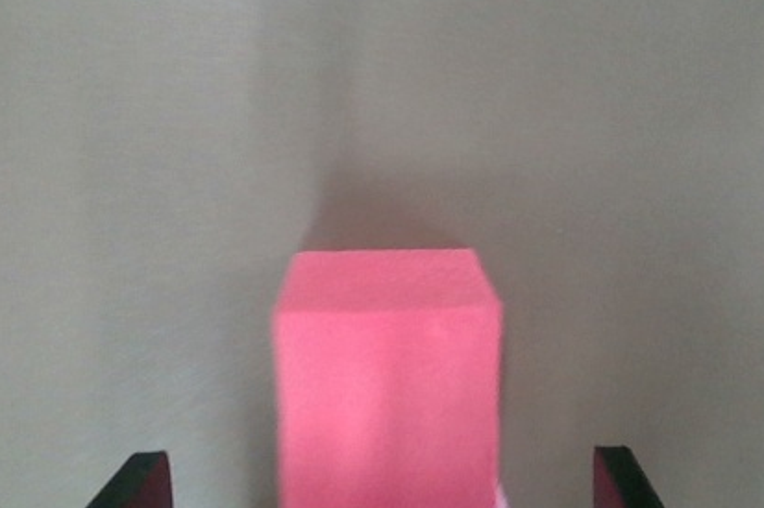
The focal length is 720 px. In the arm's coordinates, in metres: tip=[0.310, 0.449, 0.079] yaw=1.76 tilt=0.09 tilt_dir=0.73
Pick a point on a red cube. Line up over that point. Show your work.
Red cube: pixel (383, 383)
Spot straight below the gripper: (383, 407)
Gap right in the picture ~ 0.000 m
Gap up in the picture ~ 0.007 m
Picture right, in the arm's axes = (cos(yaw), sin(yaw)) = (cos(1.76), sin(1.76)) = (-0.188, 0.982)
Picture up, in the arm's axes = (-sin(yaw), cos(yaw)) = (-0.982, -0.188)
Move = gap right * picture right + gap up * picture up = 0.000 * (-0.188, 0.982) + 0.007 * (-0.982, -0.188) = (-0.007, -0.001) m
Goal = tip + move = (0.310, 0.449) + (-0.007, -0.001) = (0.303, 0.448) m
Length of the move = sqrt((-0.007)**2 + (-0.001)**2) = 0.007 m
Lined up to begin with (within 0.02 m)? 0.007 < 0.02, so yes
